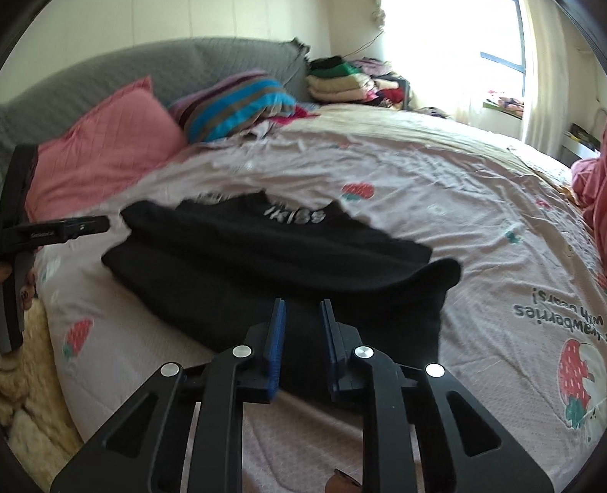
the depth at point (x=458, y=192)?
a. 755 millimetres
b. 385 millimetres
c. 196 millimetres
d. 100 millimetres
b
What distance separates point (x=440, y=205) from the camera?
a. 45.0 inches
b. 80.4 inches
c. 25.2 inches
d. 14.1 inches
d
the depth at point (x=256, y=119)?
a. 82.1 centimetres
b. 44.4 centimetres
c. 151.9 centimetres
a
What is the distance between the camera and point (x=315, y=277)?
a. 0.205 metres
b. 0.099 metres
a
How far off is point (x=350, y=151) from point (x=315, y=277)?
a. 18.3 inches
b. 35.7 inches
a
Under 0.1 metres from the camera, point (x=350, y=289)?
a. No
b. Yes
a
